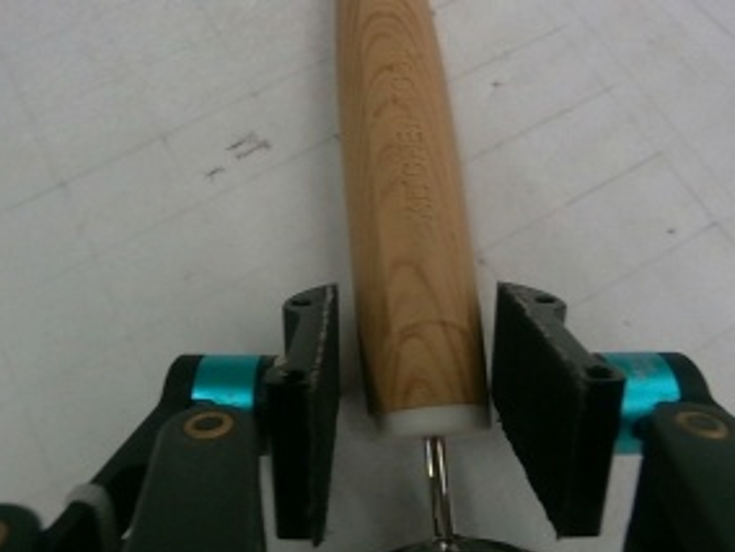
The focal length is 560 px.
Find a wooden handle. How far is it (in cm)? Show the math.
Position in the image: (417, 317)
Endpoints: (349, 222), (465, 209)
Apparent size = √((465 - 349)² + (222 - 209)²) = 117 px
Actual size ≈ 2.1 cm
Distance = focal length · actual size / apparent size = 560 · 2.1 / 117 = 10.1 cm
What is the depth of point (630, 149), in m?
0.124
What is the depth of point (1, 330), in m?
0.114
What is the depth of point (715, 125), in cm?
12.6
